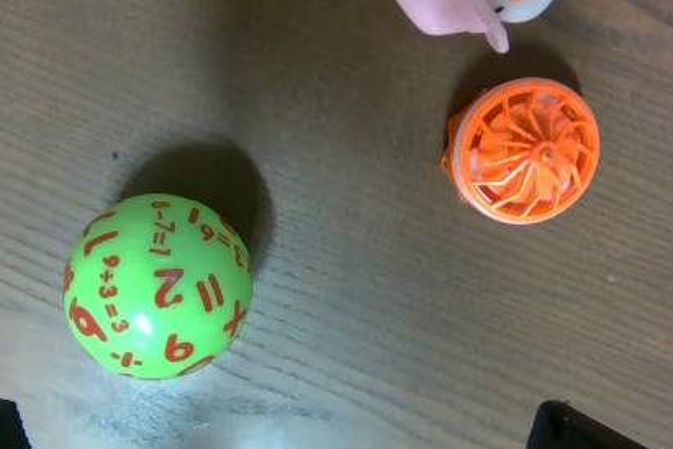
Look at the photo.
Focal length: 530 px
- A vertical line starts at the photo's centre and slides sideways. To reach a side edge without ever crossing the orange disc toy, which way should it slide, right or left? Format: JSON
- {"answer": "left"}
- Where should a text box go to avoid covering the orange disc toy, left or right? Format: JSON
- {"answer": "left"}
